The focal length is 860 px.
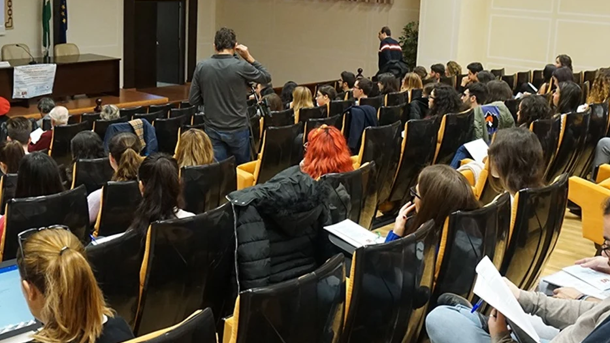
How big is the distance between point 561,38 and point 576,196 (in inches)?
341

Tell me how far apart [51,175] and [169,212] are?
0.91 m

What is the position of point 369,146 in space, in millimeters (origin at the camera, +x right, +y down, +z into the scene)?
(437, -173, 5821)

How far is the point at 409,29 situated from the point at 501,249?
11.2 meters

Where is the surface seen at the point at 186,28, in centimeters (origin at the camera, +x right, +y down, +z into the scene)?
(-233, -281, 1679)

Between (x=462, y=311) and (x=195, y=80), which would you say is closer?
(x=462, y=311)

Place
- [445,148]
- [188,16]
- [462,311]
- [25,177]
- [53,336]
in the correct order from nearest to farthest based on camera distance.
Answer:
[53,336], [462,311], [25,177], [445,148], [188,16]

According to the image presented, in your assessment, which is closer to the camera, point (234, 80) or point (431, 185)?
point (431, 185)

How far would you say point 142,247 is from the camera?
139 inches

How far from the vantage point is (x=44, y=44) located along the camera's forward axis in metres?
13.9

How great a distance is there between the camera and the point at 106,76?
45.3 feet

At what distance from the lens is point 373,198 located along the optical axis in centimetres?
525

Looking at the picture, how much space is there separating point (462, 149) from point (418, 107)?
2.06m

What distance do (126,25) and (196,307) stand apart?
1261cm

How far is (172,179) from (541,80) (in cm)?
831

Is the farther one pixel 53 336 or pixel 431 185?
pixel 431 185

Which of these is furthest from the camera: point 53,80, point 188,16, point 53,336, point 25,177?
point 188,16

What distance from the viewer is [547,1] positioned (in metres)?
13.6

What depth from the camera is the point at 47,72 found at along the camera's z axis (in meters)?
12.6

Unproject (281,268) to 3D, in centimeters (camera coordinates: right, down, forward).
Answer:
(-10, 40, 359)

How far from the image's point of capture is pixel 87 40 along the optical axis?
14680 millimetres

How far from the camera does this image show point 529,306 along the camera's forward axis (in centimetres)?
304

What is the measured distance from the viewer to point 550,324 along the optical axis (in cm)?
301
